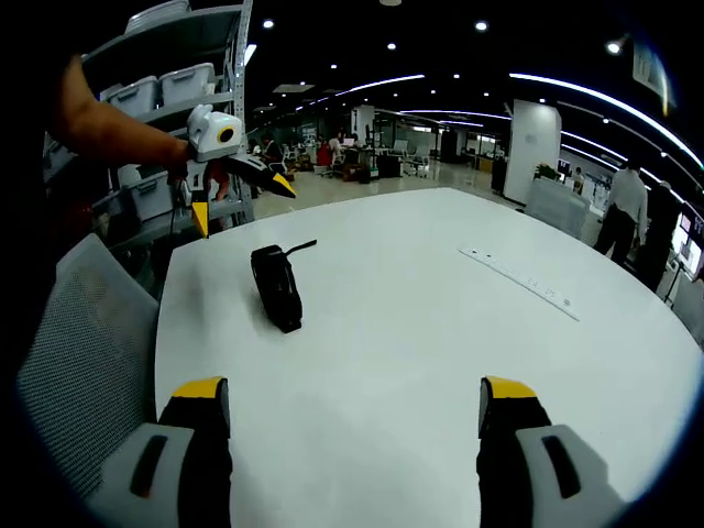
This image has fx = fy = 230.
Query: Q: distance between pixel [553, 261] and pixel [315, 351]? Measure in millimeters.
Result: ~593 millimeters
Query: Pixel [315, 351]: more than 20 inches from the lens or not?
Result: No
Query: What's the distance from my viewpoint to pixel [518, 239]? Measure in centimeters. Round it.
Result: ~53 centimeters
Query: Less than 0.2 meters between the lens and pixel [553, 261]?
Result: No
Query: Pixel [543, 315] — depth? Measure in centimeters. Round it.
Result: ~28 centimeters
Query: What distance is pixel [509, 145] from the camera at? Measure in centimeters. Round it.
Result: ~393 centimeters
